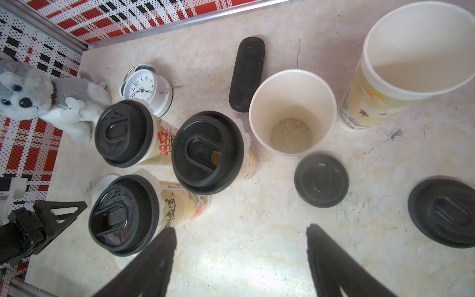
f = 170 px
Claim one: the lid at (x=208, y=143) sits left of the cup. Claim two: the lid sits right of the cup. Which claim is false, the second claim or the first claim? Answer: the second claim
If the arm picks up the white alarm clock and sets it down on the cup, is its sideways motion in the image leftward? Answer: no
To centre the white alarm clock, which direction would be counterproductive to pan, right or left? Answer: right
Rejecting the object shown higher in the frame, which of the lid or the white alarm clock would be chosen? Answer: the lid
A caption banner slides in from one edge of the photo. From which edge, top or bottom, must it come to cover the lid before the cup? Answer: bottom
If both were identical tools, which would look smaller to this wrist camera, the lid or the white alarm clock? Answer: the white alarm clock
